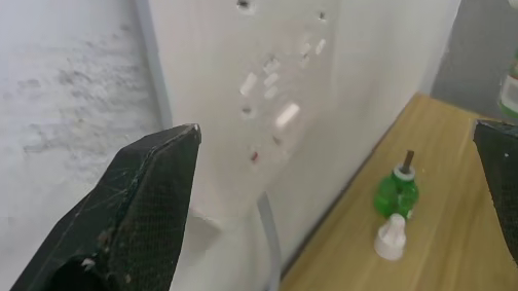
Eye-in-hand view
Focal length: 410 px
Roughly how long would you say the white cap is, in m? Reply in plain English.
The estimate for the length of the white cap is 0.038m.
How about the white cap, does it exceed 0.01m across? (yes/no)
yes
